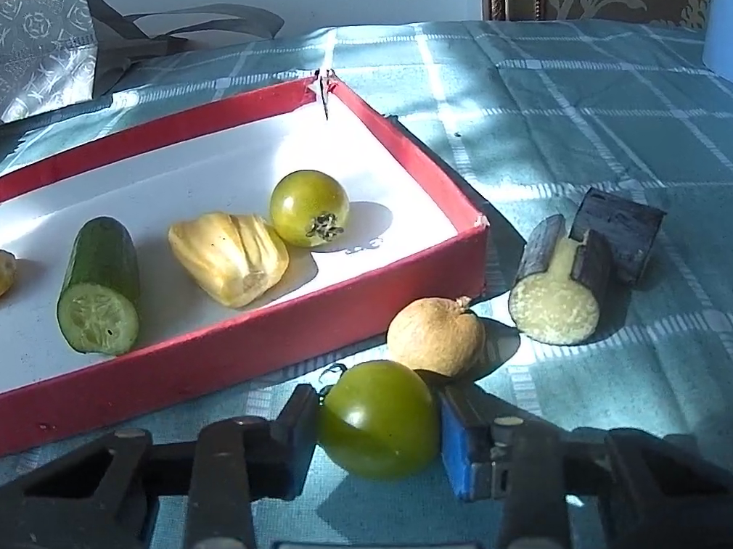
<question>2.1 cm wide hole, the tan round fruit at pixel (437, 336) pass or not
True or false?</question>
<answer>false</answer>
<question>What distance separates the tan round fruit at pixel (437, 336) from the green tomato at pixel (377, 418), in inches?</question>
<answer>1.7 in</answer>
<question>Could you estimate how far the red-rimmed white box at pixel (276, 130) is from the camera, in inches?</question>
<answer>12.8 in</answer>
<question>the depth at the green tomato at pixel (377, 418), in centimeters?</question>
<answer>13.2 cm</answer>
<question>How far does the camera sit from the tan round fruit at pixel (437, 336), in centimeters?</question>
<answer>16.8 cm</answer>
